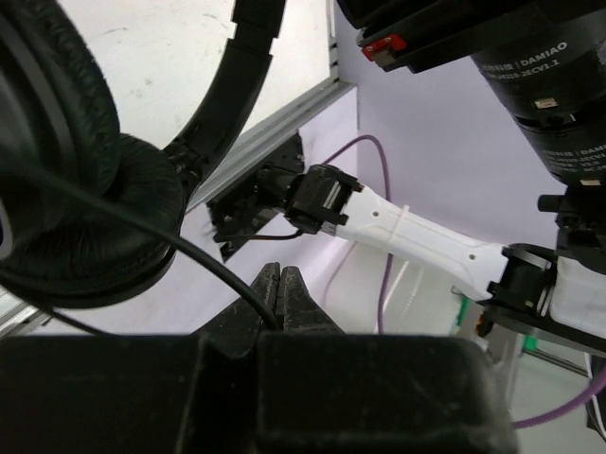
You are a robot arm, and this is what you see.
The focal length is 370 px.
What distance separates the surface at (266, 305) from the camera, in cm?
Estimated at 10 cm.
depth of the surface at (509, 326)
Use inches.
The depth is 16 in.
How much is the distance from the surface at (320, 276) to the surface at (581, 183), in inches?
Around 27 in, point to point.
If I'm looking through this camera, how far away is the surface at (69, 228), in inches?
I'd say 4 in.
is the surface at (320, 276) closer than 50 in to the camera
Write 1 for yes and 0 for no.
1
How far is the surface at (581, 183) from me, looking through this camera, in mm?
That's 181 mm.
